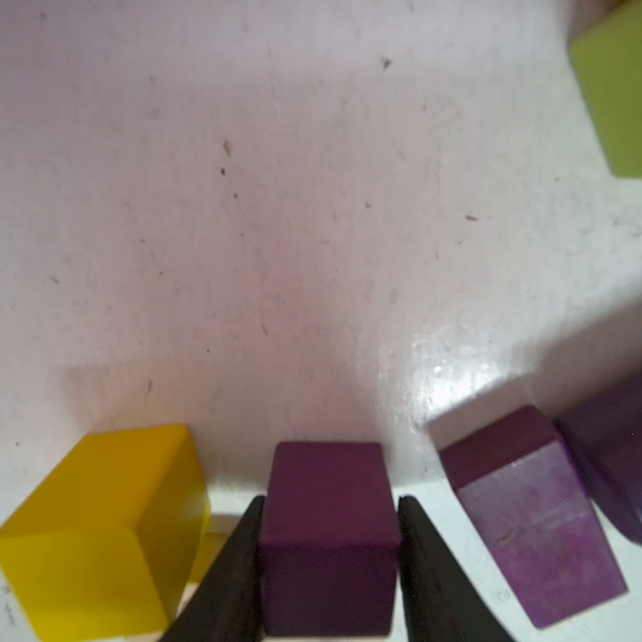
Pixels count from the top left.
Prompt: Suppose a light puff of air blows the purple wedge-like brick near x=533, y=522 slightly toward the camera's right. Do the purple wedge-like brick near x=533, y=522 and the purple cube near x=328, y=556 end up closer together or further apart?
Response: further apart

Prompt: To crop this photo so the yellow block near x=105, y=534 is cut out but the purple cube near x=328, y=556 stays in, which side should be trimmed: right or left?
Response: left

Prompt: Does nudging the yellow block near x=105, y=534 on its right side, as the camera sees it, move it farther or closer, relative to the purple wedge-like brick near x=533, y=522?
Response: farther

